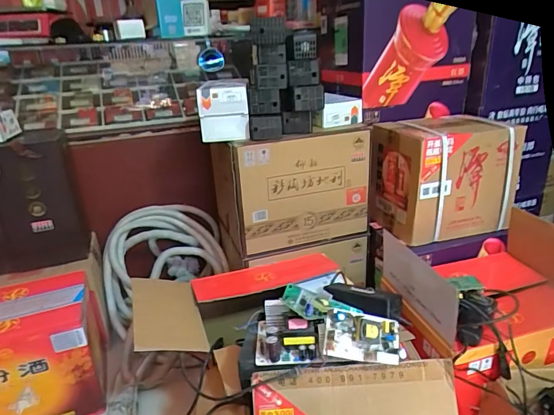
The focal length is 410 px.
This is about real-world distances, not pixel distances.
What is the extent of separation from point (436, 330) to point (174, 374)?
71.8cm

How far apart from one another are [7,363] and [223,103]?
2.433ft

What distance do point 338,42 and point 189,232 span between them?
29.32 inches

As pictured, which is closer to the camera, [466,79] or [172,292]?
[172,292]

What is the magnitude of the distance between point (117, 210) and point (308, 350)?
970 mm

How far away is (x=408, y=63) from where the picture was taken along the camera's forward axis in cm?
110.0

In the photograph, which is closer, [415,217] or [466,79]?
[415,217]

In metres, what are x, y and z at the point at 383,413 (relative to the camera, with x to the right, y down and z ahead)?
(0.160, 0.308, 0.608)

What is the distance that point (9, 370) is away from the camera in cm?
89.2

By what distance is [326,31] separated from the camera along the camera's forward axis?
1.21 m

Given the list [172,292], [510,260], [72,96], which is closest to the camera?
[172,292]

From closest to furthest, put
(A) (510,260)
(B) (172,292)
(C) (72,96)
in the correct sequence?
(B) (172,292) < (A) (510,260) < (C) (72,96)

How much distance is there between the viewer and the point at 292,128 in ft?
3.53

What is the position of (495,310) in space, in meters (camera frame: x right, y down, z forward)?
(0.455, 0.215, 0.845)

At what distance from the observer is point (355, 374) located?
2.033 feet

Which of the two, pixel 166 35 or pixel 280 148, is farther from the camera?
pixel 166 35

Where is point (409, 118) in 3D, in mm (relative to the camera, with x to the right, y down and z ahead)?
(386, -260, 1185)

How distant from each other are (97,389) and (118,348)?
195 mm

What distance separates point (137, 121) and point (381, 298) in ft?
2.92

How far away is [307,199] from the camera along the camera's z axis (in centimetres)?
108.3

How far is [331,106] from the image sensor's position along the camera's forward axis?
3.558 ft

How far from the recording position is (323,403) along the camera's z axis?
0.62 meters

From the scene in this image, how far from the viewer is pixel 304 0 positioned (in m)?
1.31
